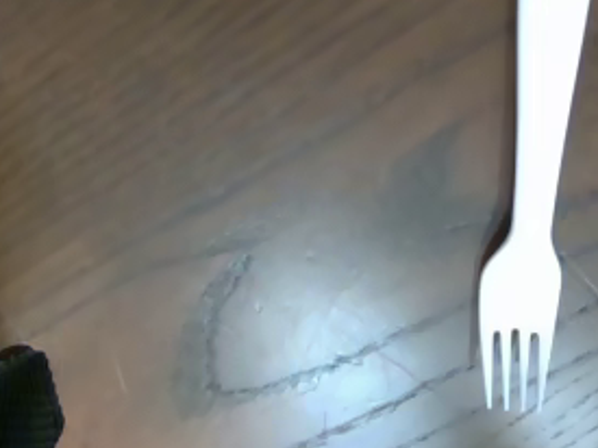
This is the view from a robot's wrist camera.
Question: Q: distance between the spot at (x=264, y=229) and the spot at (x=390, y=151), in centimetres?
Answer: 4.6 cm.

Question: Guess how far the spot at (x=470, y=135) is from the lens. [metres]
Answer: 0.207 m.

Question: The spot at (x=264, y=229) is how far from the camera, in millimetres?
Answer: 223 mm.

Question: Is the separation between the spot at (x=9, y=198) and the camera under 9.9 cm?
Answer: No.

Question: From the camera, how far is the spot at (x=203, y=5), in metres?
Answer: 0.202 m.

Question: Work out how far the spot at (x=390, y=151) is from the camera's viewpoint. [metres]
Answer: 0.211 m.

